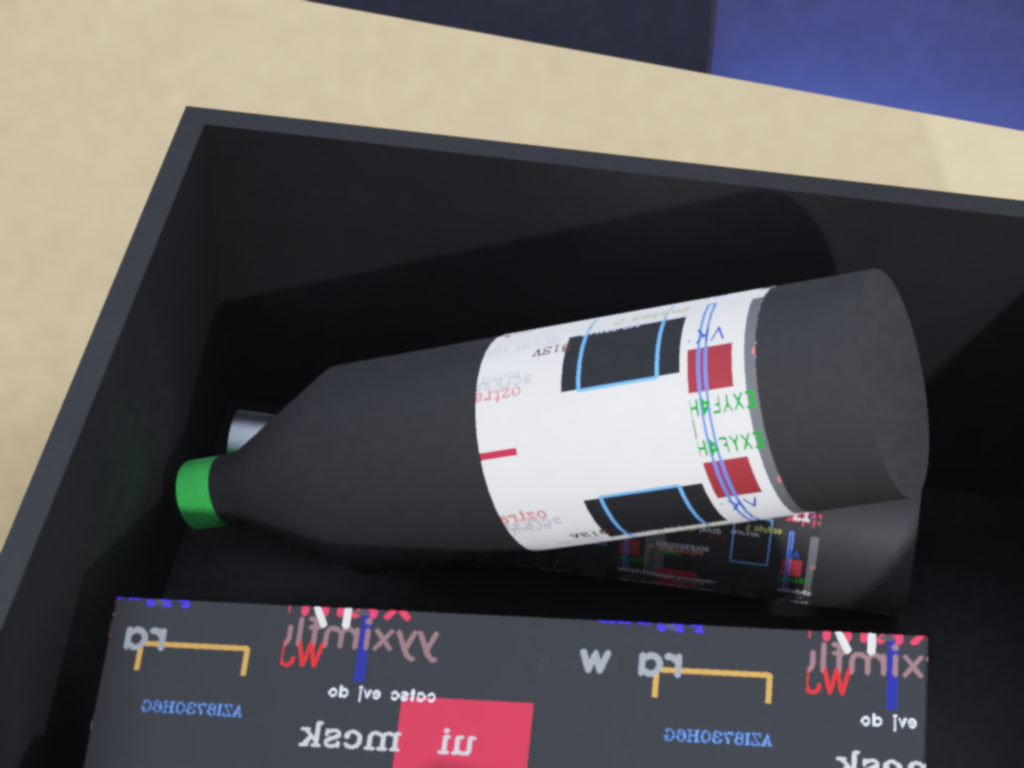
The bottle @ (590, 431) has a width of 0.086 m.
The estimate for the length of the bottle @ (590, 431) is 0.316 m.
